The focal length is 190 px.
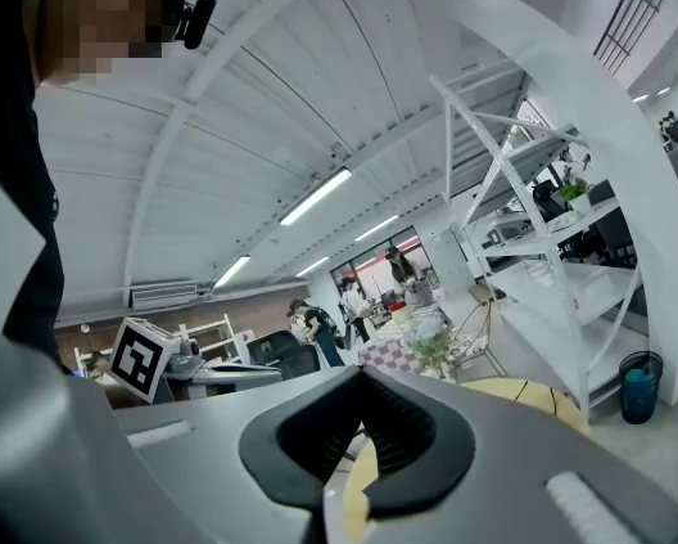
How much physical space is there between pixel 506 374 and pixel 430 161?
3.644 metres

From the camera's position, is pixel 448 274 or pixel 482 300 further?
pixel 448 274

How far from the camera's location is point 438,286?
5186 mm

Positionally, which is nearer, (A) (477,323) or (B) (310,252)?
(A) (477,323)

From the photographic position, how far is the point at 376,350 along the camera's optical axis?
1494mm

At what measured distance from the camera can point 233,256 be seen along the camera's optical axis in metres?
3.757

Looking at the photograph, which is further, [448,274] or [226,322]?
[448,274]

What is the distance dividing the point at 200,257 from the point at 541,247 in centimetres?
430.7

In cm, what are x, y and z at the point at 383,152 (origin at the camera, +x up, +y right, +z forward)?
(155.5, 54.2, 223.5)

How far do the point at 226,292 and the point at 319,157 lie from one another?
4.061 m

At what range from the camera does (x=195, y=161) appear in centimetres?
155.5

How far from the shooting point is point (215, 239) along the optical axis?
294.8 centimetres

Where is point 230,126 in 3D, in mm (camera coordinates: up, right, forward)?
(1275, -1001, 1406)

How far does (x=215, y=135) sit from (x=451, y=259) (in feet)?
18.307

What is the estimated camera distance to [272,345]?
3.798 ft

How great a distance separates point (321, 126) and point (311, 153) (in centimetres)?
39.2

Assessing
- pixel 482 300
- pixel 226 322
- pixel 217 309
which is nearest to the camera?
pixel 482 300

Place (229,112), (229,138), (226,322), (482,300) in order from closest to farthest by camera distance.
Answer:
(229,112), (229,138), (482,300), (226,322)

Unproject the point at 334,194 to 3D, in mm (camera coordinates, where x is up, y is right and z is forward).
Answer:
(1323, -95, 3217)

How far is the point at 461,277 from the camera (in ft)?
15.656

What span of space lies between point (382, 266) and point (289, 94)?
161.08 inches

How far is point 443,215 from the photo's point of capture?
4881 millimetres

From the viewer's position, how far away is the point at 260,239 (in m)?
3.376
